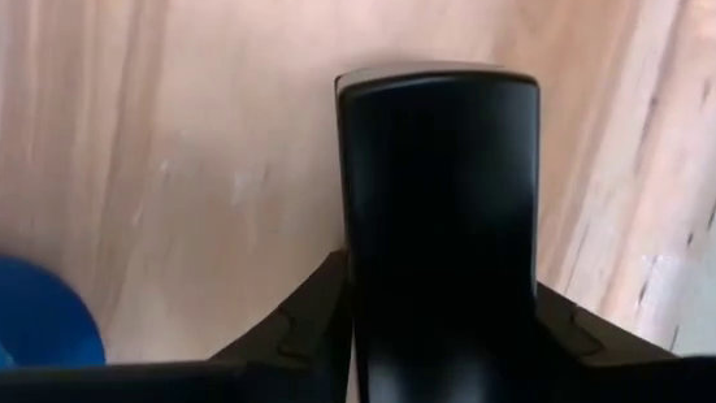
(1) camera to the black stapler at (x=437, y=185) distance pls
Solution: approximately 67 millimeters
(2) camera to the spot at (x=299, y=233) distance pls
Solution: approximately 98 millimeters
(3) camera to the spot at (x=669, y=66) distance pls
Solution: approximately 91 millimeters
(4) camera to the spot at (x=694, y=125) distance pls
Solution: approximately 93 millimeters
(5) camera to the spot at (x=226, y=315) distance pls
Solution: approximately 102 millimeters
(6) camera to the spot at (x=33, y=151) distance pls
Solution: approximately 95 millimeters
